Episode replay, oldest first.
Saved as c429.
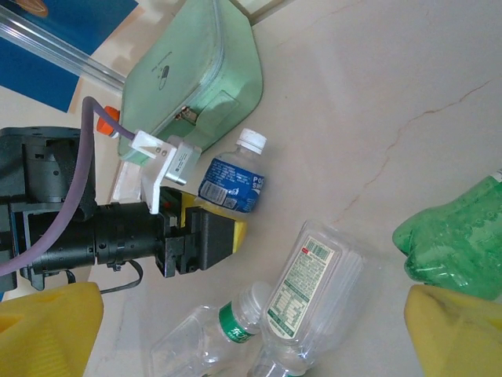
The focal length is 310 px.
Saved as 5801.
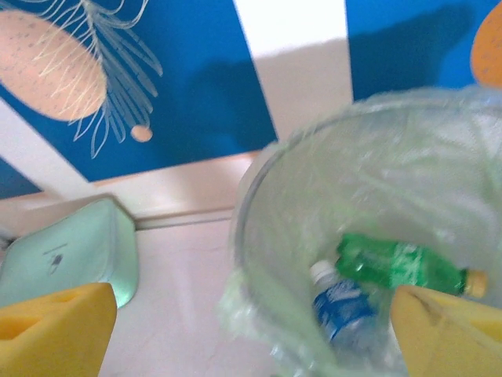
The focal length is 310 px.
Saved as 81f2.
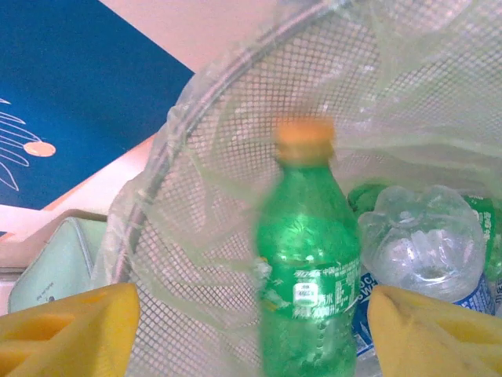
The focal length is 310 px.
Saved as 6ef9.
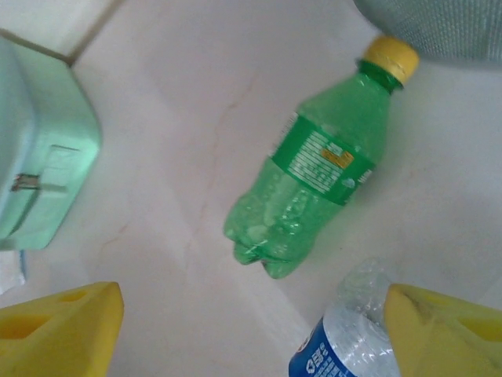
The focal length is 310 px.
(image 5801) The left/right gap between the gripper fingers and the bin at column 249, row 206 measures 0.3 centimeters left.
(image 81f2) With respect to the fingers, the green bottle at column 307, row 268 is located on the right.
